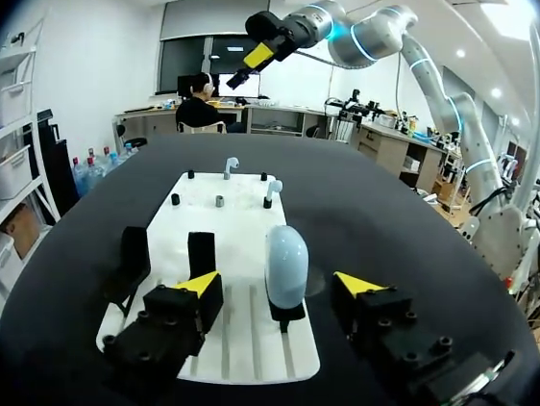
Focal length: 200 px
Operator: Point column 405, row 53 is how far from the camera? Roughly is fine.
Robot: around 43cm
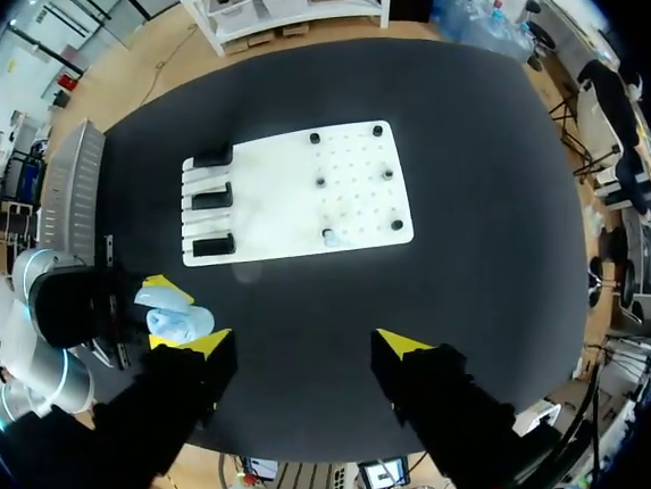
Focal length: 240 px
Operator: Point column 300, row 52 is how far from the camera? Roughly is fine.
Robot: around 30cm
